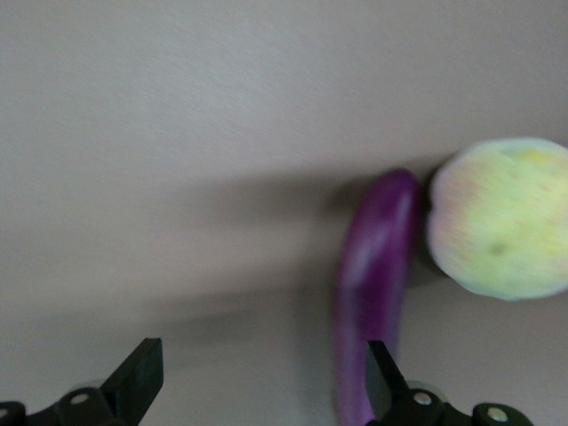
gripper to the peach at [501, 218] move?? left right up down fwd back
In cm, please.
10.6 cm to the right, 6.2 cm up, 0.7 cm back
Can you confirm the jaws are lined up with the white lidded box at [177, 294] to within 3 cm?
No white lidded box in view, so I can't say.
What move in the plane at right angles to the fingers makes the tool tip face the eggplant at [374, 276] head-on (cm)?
5.7 cm to the right, 2.9 cm up
